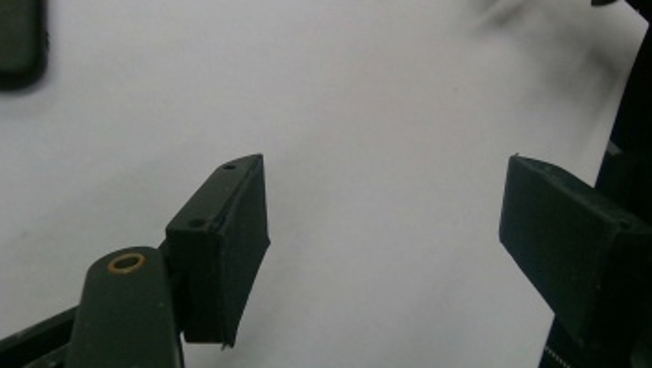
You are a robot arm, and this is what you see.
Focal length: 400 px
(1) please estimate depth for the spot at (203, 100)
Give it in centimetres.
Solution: 18.3 centimetres.
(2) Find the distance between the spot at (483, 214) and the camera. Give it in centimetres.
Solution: 21.5 centimetres.
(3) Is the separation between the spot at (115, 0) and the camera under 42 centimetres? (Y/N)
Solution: Y.
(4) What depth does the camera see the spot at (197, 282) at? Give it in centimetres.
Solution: 7.4 centimetres.
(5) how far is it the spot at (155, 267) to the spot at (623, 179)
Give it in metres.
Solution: 0.326 metres.
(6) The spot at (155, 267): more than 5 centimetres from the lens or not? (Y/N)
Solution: Y.
